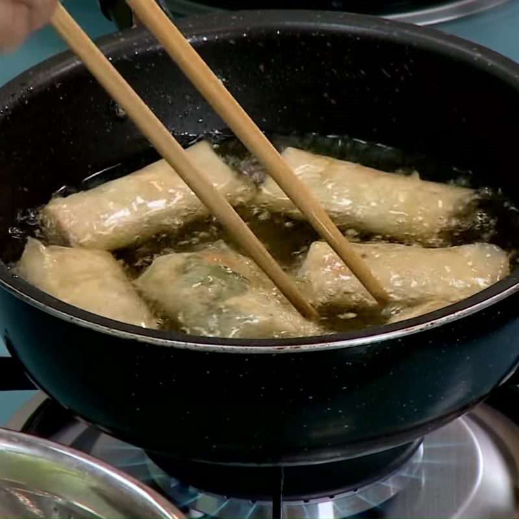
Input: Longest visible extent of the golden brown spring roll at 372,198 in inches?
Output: 3.9
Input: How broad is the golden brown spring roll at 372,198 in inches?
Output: 1.2
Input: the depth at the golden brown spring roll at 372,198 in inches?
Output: 25.1
